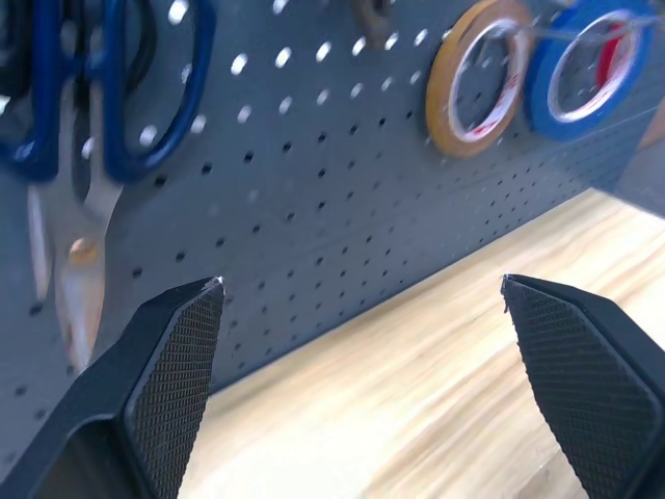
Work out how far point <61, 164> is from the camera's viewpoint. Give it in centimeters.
about 14.0 centimeters
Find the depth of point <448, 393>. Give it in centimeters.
about 32.0 centimeters
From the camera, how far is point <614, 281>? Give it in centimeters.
about 41.1 centimeters
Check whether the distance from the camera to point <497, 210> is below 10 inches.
no
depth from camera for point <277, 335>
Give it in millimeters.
about 311 millimeters
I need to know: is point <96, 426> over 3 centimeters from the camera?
yes
